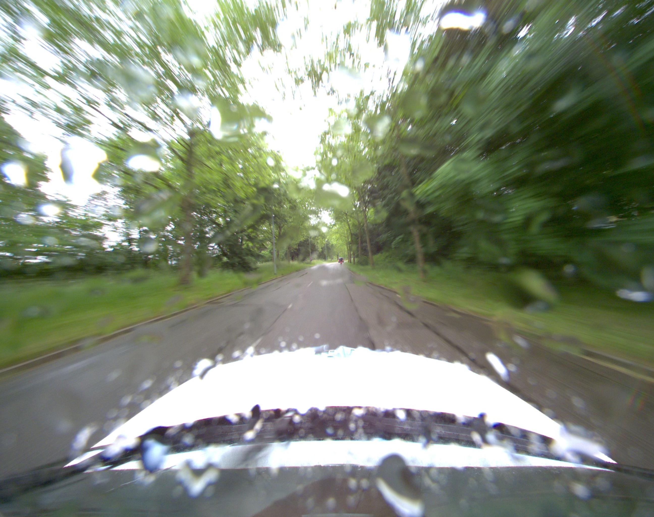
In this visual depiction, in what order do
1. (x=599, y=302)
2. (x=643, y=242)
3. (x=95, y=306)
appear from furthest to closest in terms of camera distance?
(x=95, y=306) → (x=599, y=302) → (x=643, y=242)

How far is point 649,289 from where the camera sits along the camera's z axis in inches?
203

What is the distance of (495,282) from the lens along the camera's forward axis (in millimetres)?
8396

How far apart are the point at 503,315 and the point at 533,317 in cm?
51

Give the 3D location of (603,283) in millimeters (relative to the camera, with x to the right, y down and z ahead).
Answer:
(7113, 681, 6401)

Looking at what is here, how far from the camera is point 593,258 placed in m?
4.91

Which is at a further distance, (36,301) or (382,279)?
(382,279)

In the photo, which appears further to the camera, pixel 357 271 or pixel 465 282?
pixel 357 271

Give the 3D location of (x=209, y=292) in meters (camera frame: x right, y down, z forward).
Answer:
(-5.54, 1.61, 11.12)

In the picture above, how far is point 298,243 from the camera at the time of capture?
61.3 metres

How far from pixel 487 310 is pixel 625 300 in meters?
2.50

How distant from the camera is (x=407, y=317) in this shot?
6.39 m

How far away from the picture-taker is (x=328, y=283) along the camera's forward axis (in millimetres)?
15470

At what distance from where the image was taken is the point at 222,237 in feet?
69.7

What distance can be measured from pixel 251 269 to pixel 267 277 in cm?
413

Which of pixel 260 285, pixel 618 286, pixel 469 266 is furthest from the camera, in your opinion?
pixel 260 285

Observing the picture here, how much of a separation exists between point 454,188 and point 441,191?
2.44ft

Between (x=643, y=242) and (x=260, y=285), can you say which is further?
(x=260, y=285)

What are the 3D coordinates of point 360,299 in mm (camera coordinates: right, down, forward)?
(1096, 1588, 9315)

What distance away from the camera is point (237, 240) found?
20838 mm

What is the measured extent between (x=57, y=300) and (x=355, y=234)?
3752 centimetres

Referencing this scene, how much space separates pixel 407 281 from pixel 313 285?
560 centimetres

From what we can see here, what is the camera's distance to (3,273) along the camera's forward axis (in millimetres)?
20952
